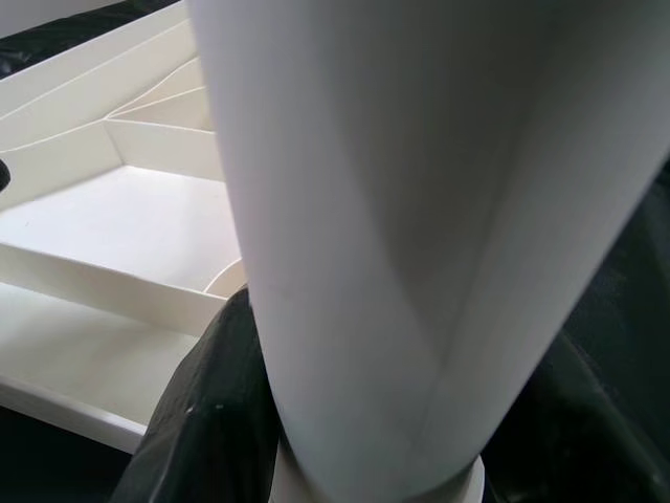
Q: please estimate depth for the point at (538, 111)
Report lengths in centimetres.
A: 3.9 centimetres.
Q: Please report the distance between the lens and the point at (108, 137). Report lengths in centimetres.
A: 29.8 centimetres.
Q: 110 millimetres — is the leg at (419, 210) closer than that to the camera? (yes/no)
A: Yes.
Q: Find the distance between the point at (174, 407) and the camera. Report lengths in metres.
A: 0.059 metres.
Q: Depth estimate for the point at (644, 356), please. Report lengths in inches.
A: 6.8 inches.
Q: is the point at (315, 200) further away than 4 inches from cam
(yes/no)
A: No.
